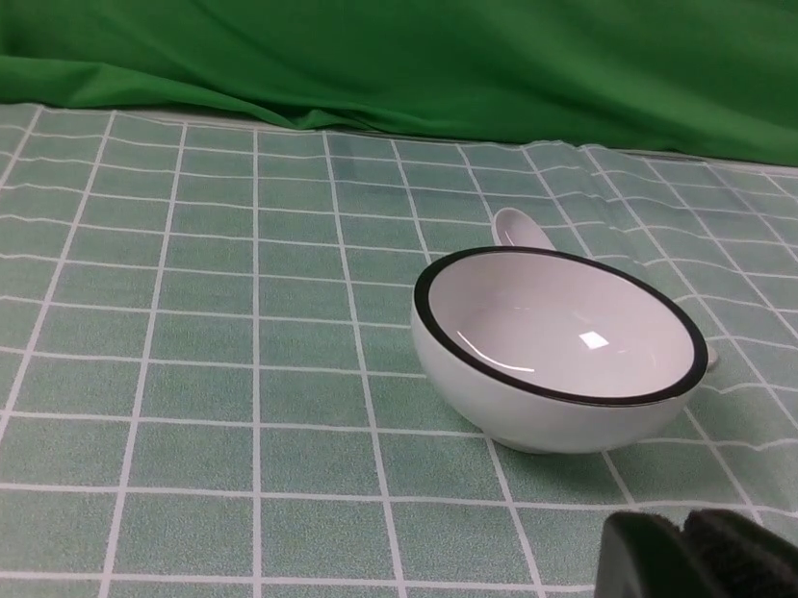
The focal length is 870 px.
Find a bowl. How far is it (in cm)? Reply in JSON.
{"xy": [560, 352], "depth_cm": 37.1}
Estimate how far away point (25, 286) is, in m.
0.407
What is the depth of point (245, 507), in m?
0.307
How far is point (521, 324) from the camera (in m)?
0.377
